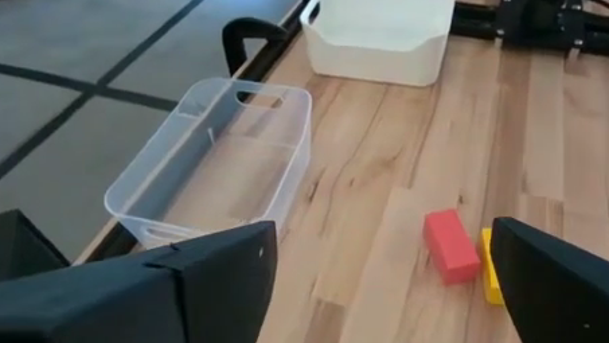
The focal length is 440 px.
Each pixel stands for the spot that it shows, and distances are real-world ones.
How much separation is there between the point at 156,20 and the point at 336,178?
2.460 m

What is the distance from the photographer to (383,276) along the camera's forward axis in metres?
0.399

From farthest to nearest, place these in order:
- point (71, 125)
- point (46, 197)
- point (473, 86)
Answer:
1. point (71, 125)
2. point (46, 197)
3. point (473, 86)

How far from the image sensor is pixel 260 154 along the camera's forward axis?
0.524 m

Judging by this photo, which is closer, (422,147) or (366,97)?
(422,147)

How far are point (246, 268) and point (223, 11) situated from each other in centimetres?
273.7

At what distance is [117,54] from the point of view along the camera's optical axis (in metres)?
2.387

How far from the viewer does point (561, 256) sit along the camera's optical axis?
77 mm

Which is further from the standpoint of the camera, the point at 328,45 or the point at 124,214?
the point at 328,45

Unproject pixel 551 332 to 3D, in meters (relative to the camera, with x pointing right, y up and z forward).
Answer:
(0.046, -0.030, 0.077)

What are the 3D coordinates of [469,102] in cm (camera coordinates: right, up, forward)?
(21.5, 8.9, 54.8)

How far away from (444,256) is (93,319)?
363mm

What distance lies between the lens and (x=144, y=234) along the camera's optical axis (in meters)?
0.396

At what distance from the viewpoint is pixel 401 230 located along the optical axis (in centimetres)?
43.1

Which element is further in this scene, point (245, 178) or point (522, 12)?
point (522, 12)

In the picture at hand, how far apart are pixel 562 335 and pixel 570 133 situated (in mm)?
506

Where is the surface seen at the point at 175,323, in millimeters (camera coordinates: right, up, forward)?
(-18, -21, 63)

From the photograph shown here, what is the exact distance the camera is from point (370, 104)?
565 millimetres

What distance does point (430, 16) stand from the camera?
0.618 metres

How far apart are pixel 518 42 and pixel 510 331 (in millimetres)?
439

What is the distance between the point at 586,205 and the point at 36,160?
1.988 meters

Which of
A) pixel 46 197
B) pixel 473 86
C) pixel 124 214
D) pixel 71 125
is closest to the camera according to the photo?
pixel 124 214

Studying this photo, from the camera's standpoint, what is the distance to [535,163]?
0.469 m
